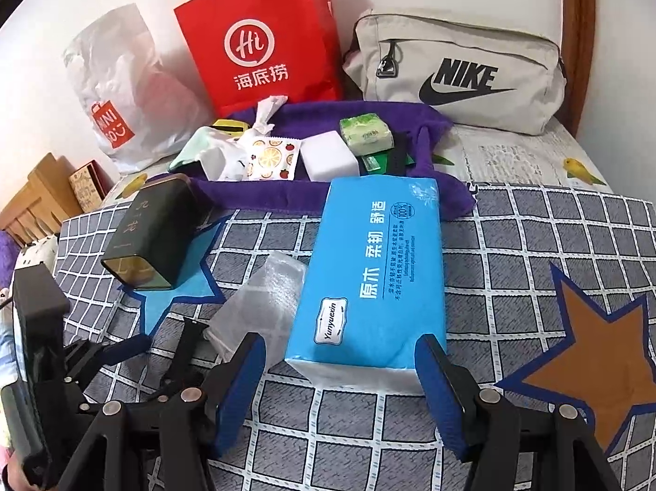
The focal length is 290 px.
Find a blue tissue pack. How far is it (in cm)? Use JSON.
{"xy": [371, 295], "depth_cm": 15.9}
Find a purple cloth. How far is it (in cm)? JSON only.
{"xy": [296, 121], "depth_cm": 41.1}
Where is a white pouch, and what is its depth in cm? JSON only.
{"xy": [143, 114], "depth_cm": 34.8}
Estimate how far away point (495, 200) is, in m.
0.25
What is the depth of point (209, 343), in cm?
21.9
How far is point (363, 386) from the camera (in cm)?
17.4
